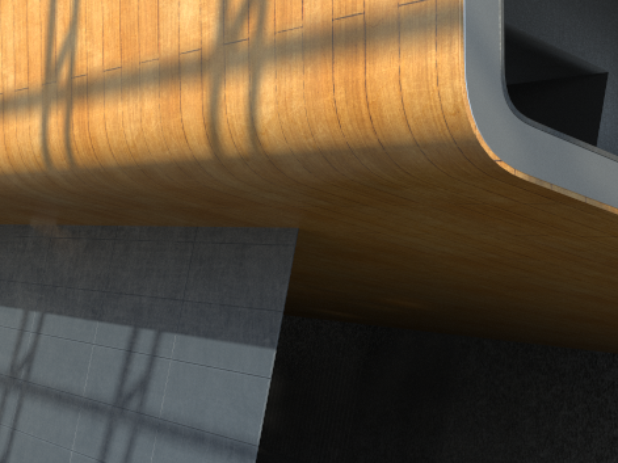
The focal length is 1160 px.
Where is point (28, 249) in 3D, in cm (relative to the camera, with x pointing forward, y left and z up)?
(1415, 346, -23)

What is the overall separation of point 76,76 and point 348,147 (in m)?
3.40

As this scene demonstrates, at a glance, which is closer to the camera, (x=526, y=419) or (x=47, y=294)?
(x=47, y=294)

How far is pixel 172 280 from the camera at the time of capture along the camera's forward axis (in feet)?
37.1

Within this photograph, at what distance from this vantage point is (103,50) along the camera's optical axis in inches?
355

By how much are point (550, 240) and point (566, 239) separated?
188mm

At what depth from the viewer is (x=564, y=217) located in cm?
710

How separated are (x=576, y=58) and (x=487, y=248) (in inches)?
286

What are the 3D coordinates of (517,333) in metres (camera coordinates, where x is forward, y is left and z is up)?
(17.50, -3.13, -1.54)

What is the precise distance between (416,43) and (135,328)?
247 inches

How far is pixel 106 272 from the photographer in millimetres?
12411

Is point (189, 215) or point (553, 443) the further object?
point (553, 443)

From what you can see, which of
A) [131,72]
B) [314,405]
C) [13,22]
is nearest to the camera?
[131,72]

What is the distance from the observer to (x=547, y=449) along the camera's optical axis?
20.6m

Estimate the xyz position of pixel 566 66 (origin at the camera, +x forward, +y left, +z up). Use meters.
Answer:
(15.92, -3.49, 2.24)

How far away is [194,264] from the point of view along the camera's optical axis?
11.0 metres

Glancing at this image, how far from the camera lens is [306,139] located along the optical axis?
7103mm

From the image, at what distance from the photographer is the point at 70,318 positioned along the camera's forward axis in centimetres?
1285

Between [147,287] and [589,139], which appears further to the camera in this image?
[589,139]

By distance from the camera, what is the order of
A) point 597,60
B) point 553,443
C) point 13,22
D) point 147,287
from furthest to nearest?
point 553,443 > point 597,60 > point 147,287 > point 13,22

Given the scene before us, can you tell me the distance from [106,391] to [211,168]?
447cm

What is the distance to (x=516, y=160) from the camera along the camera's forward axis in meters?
6.20

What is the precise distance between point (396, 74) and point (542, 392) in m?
15.6
